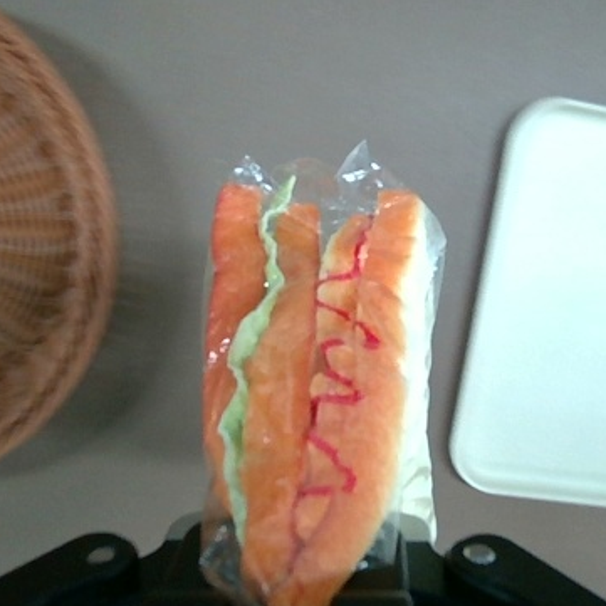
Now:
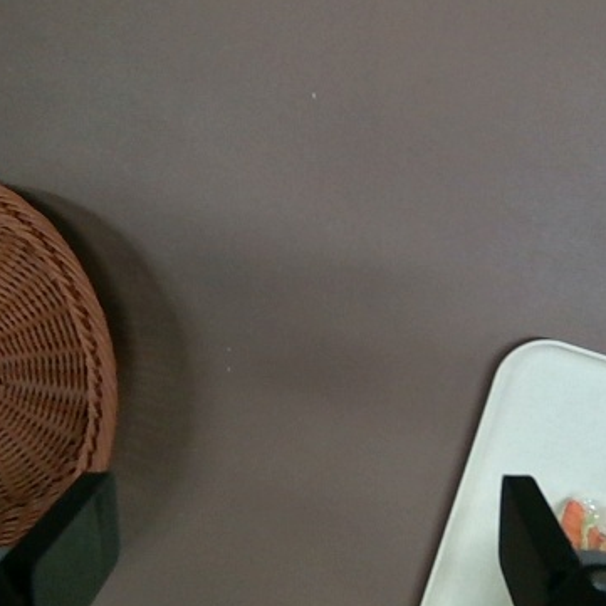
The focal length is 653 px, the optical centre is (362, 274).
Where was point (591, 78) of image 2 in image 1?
out of view
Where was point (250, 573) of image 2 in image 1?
hidden
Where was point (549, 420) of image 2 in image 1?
[563, 183]
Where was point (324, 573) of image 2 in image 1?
hidden
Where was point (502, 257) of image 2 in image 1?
[499, 23]
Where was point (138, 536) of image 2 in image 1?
[144, 389]
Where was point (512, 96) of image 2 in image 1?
out of view
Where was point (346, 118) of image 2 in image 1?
out of view
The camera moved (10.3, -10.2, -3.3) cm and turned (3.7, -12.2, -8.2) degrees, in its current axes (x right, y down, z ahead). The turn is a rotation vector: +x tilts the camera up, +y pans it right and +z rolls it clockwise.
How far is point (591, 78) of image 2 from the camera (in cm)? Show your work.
Match in image 1: out of view, so can't triangulate
Depth by eye ≈ 41.1 cm
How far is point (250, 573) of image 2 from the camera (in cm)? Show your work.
Match in image 1: hidden, so can't triangulate
Depth by eye ≈ 46.3 cm
